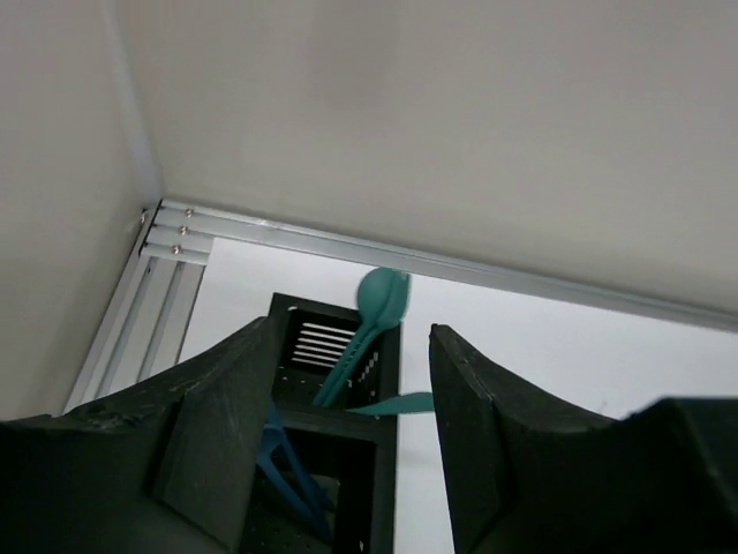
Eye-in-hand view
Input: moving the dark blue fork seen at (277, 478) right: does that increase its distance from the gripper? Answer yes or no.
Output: No
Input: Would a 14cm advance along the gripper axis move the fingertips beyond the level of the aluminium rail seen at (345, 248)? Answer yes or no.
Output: No
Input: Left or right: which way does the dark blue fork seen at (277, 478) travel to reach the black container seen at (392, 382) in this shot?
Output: Right
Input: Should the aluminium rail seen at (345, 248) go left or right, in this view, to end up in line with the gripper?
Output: Right
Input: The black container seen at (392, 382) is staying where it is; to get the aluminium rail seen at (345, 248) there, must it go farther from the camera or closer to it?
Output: Closer
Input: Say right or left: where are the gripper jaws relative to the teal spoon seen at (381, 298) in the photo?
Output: Left
